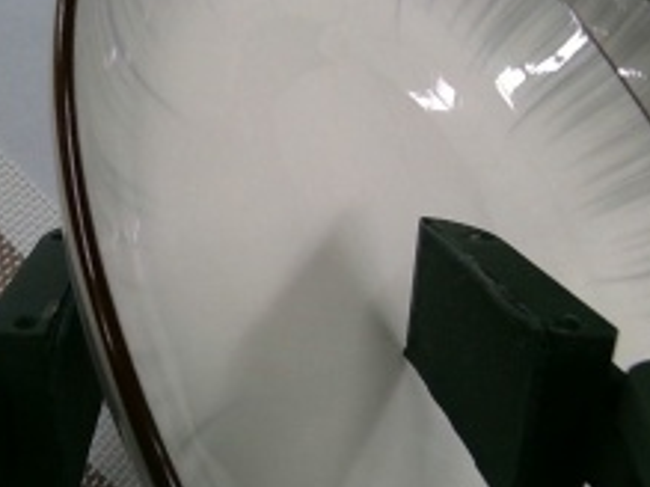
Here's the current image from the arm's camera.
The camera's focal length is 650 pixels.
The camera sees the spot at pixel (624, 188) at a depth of 203 millimetres.
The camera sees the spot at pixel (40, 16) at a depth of 162 millimetres.
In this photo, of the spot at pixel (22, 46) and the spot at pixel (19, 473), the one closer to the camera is the spot at pixel (19, 473).
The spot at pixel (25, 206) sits 143 millimetres from the camera.
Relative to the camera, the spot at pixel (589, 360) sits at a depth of 75 millimetres.
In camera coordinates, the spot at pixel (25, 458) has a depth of 67 millimetres.
